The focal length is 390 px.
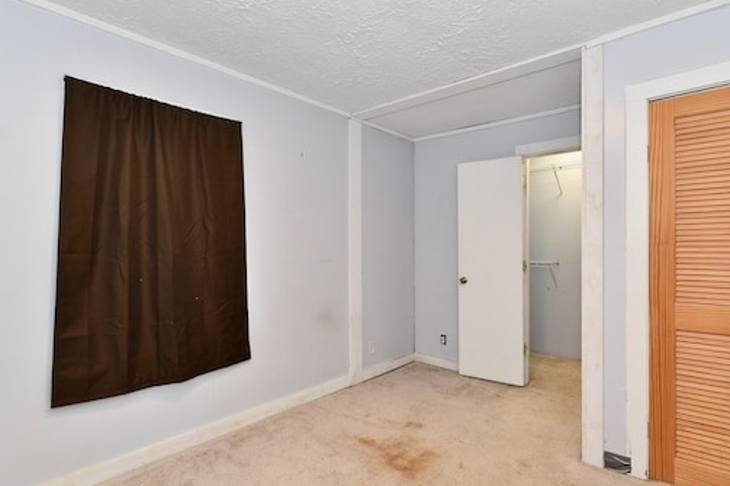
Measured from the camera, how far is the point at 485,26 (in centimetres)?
209

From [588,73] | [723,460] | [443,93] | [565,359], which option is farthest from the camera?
[565,359]

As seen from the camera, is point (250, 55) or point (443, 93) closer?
point (250, 55)

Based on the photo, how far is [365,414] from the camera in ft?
9.41

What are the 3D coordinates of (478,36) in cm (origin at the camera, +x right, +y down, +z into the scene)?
(65, -116, 219)

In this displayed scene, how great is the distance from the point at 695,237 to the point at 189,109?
2973 mm

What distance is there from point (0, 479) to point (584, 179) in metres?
3.30

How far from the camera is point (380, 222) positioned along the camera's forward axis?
3888 millimetres

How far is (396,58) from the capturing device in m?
2.47

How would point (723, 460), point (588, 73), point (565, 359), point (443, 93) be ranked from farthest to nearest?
point (565, 359), point (443, 93), point (588, 73), point (723, 460)

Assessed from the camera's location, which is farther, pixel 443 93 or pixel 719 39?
pixel 443 93

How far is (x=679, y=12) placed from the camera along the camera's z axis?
1886 millimetres

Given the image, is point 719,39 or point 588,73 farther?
point 588,73

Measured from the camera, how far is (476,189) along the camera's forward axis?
368 cm

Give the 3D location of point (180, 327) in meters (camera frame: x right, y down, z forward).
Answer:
(-1.11, 0.52, 2.43)

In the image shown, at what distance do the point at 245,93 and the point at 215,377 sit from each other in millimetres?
1969

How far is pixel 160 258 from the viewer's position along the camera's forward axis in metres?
2.37

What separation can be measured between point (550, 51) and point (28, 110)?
2825 mm

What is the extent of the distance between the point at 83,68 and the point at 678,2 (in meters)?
3.04

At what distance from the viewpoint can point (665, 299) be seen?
6.24 feet

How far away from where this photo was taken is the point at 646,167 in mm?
1968

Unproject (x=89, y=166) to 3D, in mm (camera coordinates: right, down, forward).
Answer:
(-1418, -393, 2137)

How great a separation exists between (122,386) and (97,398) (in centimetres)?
11
